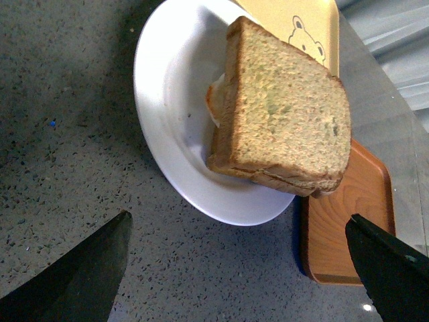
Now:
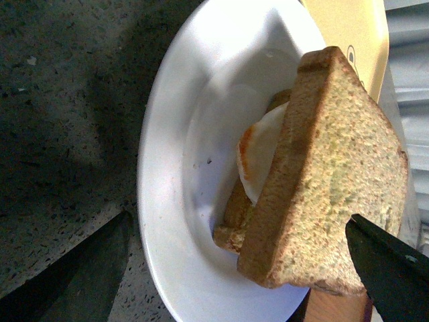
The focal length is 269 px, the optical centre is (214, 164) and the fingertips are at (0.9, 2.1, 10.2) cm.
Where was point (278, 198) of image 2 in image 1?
[228, 114]
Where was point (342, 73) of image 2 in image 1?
[253, 30]
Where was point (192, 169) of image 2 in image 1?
[178, 121]
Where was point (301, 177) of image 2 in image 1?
[238, 97]
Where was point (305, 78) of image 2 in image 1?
[231, 41]
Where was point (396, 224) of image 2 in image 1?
[345, 130]
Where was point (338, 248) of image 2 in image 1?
[286, 143]
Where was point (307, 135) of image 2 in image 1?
[235, 72]
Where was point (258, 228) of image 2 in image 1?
[222, 136]
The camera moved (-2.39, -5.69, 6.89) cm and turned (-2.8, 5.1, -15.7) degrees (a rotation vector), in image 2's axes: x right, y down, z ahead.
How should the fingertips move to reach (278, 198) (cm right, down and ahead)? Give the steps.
In image 1: (228, 114)
Lens distortion: small
Without the rotation = (228, 114) rotated by (2.8, -5.1, 15.7) degrees = (219, 103)
Parallax in y = 103 - 198 = -95 px
Pixels from centre = 103 - 164 = -61 px
Depth = (focal length · move down - pixels from centre · move ahead) / parallax = (269 · (-5.69) - (-61) · 6.89) / (-95) = (-1530.61 - (-420.29)) / (-95) = -1110.32 / (-95) = 11.7 cm
Right of the camera = (x - centre x) · depth / focal length = (278 - 214) · 11.7 / 269 = 2.8 cm
Down from the camera = (y - centre y) · depth / focal length = (198 - 164) · 11.7 / 269 = 1.5 cm
From the fingertips = (right, down, depth) - fingertips = (2.8, 1.5, 11.7) - (0.9, 2.1, 10.2) = (1.9, -0.6, 1.5) cm
Between the fingers? no
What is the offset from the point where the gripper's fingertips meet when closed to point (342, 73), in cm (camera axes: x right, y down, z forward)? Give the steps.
In image 1: (253, 30)
Lens distortion: small
Without the rotation = (253, 30) rotated by (2.8, -5.1, 15.7) degrees = (267, 28)
Parallax in x = 267 - 342 = -75 px
Pixels from centre = 267 - 214 = 53 px
Depth = (focal length · move right - pixels from centre · move ahead) / parallax = (269 · (-2.39) - 53 · 6.89) / (-75) = (-642.91 - 365.17) / (-75) = -1008.08 / (-75) = 13.4 cm
Right of the camera = (x - centre x) · depth / focal length = (342 - 214) · 13.4 / 269 = 6.4 cm
Down from the camera = (y - centre y) · depth / focal length = (73 - 164) · 13.4 / 269 = -4.5 cm
From the fingertips = (right, down, depth) - fingertips = (6.4, -4.5, 13.4) - (0.9, 2.1, 10.2) = (5.5, -6.6, 3.2) cm
Between the fingers? no
